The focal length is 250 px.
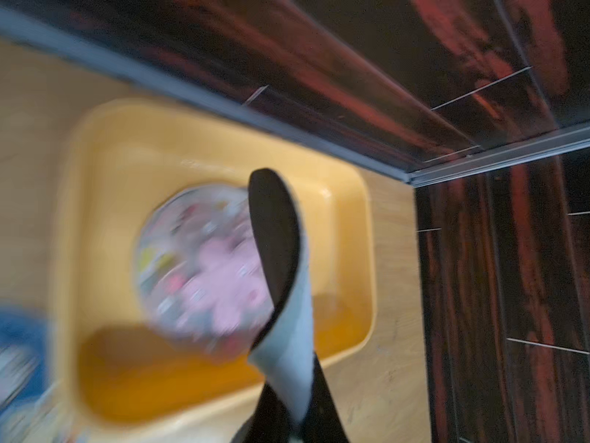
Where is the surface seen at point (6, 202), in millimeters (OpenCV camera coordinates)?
(-238, -15, 194)

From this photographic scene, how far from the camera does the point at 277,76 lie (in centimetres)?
30.8

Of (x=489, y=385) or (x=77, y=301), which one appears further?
(x=489, y=385)

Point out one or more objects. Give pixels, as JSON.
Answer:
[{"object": "grey coaster", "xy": [288, 268]}]

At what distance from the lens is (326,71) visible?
0.991ft

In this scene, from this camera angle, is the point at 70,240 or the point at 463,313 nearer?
the point at 70,240

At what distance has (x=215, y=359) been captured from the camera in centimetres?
28.3

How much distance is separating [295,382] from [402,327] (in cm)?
59.5

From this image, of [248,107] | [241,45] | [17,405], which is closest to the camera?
[17,405]

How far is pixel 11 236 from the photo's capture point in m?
0.19

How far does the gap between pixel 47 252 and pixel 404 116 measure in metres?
0.48

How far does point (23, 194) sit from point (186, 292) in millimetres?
162

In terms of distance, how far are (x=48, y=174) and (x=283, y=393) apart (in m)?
0.28

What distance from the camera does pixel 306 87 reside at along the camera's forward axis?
328 millimetres

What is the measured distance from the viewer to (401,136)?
1.556 feet

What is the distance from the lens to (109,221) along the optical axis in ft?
0.77

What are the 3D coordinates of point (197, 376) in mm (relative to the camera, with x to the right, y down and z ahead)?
(-104, 155, 260)

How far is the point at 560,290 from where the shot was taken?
0.49 meters
